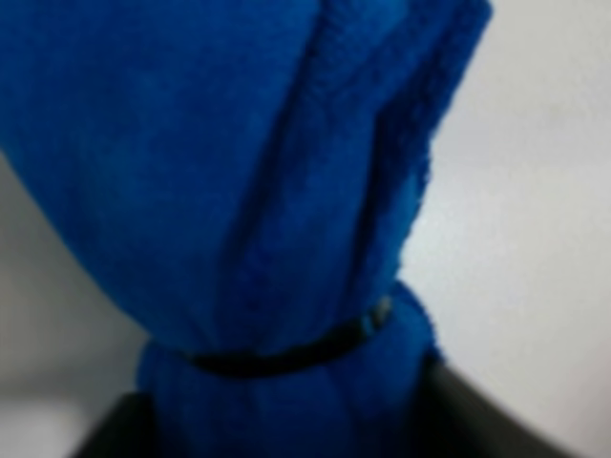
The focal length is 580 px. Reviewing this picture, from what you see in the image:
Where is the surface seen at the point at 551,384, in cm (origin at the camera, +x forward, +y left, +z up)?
(16.4, -6.9, -4.4)

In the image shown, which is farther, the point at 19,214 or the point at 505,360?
the point at 505,360

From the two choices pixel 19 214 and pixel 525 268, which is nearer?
pixel 19 214

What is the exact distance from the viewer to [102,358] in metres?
0.129

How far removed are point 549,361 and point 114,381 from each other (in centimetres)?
11.4

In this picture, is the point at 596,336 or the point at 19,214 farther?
the point at 596,336

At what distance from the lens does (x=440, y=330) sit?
149mm

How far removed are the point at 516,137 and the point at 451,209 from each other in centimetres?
2.3

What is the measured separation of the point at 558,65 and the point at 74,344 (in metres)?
0.125

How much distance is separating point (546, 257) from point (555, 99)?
40 mm

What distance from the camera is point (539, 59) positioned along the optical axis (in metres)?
0.134

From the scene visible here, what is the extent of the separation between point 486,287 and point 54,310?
102mm

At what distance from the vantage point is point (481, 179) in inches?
5.50

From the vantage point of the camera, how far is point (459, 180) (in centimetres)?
13.8

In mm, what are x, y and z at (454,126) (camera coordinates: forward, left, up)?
(133, -34, 23)

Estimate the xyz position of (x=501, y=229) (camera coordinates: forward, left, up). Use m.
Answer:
(0.145, -0.049, -0.001)

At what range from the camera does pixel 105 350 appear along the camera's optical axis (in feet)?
0.421

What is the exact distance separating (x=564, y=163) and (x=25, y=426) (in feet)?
0.458

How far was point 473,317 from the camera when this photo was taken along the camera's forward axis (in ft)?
0.495

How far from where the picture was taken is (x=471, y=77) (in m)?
0.131

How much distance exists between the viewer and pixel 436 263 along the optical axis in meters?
0.143
